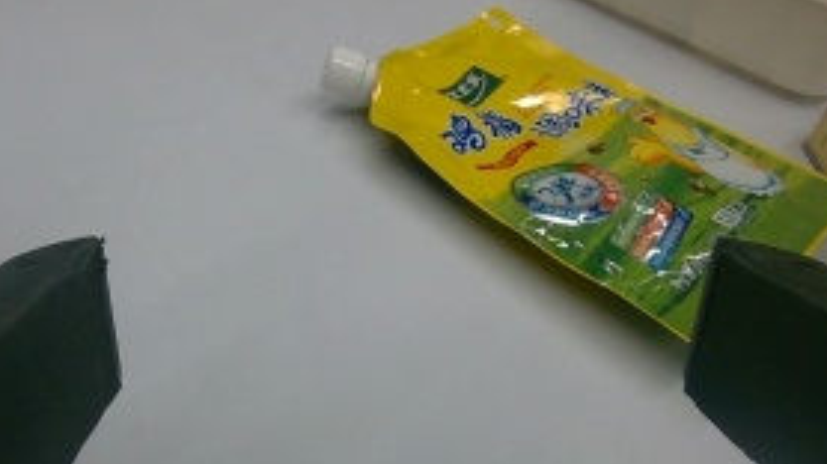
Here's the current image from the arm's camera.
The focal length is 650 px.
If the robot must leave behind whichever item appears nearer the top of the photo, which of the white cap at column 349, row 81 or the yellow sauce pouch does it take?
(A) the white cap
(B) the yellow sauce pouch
(B) the yellow sauce pouch
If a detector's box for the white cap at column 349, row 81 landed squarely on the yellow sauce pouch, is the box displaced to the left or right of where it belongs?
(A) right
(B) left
(A) right
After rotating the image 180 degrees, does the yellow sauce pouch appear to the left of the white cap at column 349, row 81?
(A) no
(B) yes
(B) yes
